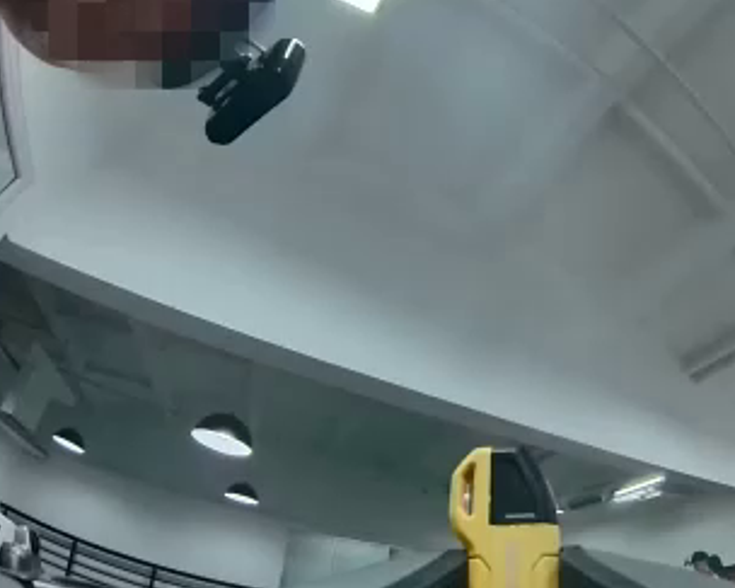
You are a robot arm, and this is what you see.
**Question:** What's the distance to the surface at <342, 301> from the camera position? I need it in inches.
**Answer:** 86.8 inches.

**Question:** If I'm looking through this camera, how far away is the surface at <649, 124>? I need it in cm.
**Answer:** 202.3 centimeters.

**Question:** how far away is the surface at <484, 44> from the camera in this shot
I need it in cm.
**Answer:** 215.9 centimeters.

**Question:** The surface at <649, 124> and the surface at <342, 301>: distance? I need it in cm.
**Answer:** 239.7 centimeters.

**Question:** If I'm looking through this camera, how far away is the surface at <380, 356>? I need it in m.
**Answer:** 2.020 meters.

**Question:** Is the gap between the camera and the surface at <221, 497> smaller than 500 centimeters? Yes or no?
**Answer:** No.

